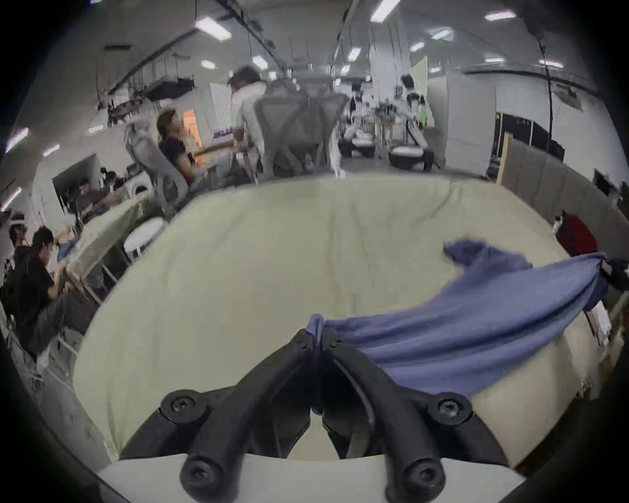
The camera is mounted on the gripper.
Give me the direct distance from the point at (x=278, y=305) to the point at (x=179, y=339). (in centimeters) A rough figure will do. 21
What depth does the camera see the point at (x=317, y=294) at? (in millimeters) 338
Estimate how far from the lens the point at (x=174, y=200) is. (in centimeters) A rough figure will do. 99
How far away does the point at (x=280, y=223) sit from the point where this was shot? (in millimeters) 555
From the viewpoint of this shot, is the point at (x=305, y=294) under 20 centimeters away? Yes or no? no
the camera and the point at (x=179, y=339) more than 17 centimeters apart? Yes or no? yes
